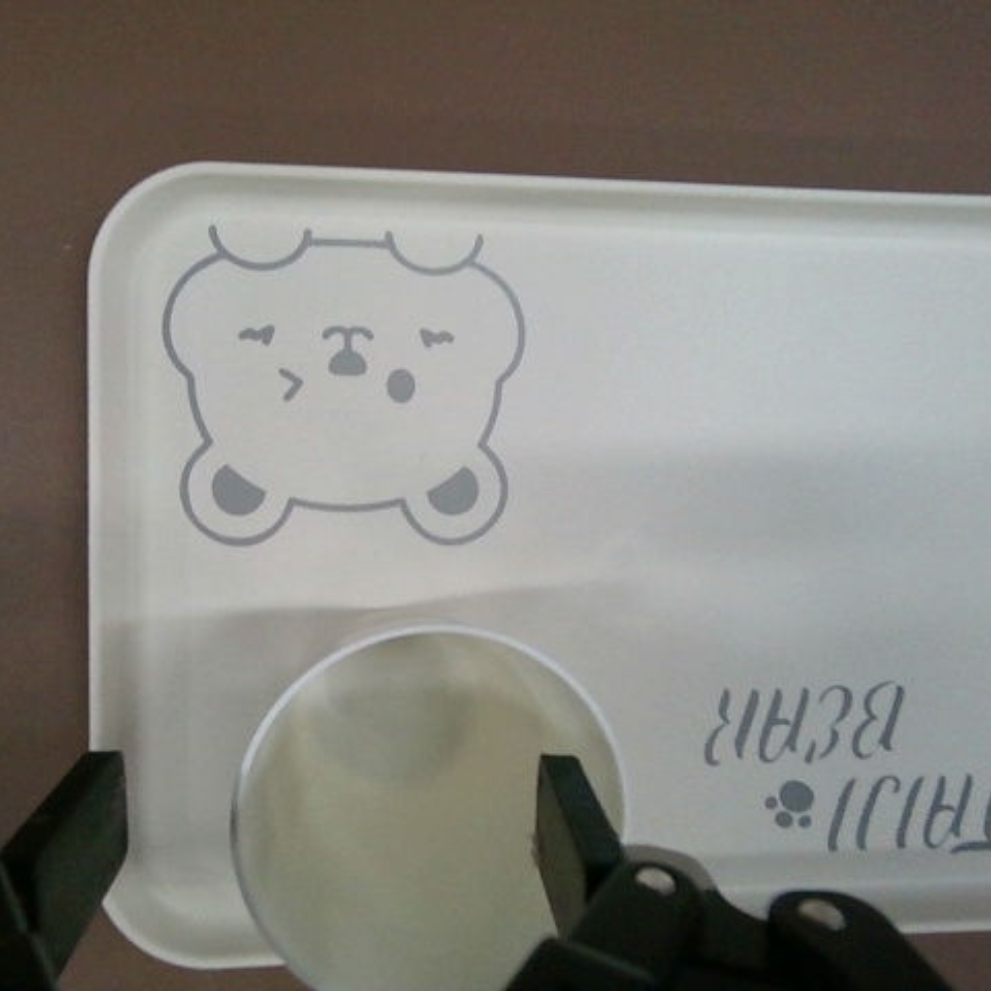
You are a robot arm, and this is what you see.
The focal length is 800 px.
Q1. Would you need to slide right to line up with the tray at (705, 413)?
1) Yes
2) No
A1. 1

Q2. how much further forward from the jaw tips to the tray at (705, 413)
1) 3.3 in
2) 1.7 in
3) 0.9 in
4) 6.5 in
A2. 1

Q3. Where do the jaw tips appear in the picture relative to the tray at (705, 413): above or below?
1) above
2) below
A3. 2

